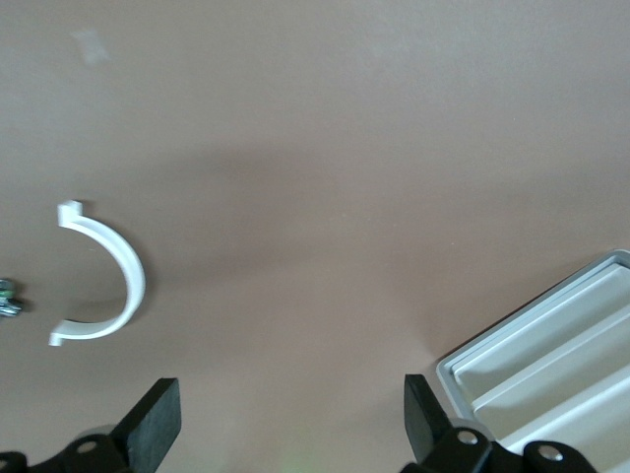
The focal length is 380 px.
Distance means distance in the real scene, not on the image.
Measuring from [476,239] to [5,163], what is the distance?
1.804 ft

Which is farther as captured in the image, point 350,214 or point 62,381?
point 62,381

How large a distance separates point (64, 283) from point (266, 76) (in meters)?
0.355

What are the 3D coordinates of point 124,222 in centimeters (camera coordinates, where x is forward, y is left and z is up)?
(44.7, 22.8, 2.2)

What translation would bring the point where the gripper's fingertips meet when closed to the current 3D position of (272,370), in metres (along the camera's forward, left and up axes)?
(0.370, 0.054, -0.119)

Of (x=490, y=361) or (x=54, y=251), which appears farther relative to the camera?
(x=490, y=361)

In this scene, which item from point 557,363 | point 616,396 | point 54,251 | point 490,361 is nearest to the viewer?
point 616,396

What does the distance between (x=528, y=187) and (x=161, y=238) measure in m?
0.439

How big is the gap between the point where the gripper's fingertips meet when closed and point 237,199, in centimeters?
30.9

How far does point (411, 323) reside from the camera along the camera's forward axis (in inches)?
20.20

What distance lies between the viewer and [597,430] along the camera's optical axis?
375 millimetres

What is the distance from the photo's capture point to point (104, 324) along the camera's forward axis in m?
0.489

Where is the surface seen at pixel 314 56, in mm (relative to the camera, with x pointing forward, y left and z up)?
(388, 4, 188)

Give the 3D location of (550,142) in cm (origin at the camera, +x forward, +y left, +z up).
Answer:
(42.8, -26.3, 11.1)

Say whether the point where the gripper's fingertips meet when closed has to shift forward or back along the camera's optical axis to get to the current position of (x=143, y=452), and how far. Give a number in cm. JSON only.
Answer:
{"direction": "back", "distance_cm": 4.5}

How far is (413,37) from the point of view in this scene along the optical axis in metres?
0.384

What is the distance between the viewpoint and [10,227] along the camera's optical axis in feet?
1.457

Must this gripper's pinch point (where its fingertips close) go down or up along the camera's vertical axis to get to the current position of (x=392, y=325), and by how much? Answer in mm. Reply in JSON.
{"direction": "down", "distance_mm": 52}

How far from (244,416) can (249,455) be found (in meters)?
0.082

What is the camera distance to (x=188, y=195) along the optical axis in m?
0.437

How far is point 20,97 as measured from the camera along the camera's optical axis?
39.3 cm

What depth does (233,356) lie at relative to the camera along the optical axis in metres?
0.523

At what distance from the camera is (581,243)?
1.563 feet

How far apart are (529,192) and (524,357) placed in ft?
0.720

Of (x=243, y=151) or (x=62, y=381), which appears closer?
(x=243, y=151)

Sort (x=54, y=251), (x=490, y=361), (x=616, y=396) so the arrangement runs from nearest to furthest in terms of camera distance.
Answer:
(x=616, y=396), (x=54, y=251), (x=490, y=361)

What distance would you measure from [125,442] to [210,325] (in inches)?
15.90
